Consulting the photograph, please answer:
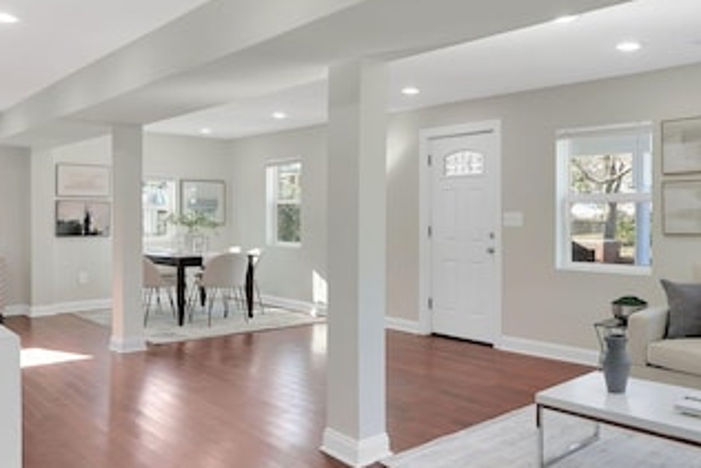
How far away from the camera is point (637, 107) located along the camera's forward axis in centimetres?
464

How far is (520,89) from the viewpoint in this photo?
18.0 ft

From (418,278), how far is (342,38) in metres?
4.02

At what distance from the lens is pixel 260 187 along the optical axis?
30.2 ft

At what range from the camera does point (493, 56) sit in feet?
14.1

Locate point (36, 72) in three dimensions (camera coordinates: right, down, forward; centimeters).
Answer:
(-233, -126, 559)

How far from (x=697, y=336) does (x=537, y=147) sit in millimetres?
2289

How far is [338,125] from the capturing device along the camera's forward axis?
3.49 meters

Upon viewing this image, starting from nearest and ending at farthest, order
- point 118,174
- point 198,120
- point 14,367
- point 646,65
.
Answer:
point 14,367, point 646,65, point 118,174, point 198,120

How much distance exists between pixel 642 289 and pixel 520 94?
2.05 metres

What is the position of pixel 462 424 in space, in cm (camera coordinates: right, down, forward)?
(68, 113, 381)

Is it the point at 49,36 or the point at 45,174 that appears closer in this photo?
the point at 49,36

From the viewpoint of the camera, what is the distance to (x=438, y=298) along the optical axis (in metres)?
6.54

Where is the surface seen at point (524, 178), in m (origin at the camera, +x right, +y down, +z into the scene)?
(1.56, -0.50, 5.56)

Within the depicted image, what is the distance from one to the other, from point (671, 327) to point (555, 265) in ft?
5.14

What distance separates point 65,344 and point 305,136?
11.0ft

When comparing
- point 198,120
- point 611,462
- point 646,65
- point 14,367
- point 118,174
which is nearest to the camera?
point 14,367

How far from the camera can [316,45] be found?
3098 millimetres

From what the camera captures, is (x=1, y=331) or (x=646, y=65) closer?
(x=1, y=331)

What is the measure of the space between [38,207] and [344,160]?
641 centimetres

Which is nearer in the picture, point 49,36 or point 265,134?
point 49,36

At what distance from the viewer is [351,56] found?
332 cm

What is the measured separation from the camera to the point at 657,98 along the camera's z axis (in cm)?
451
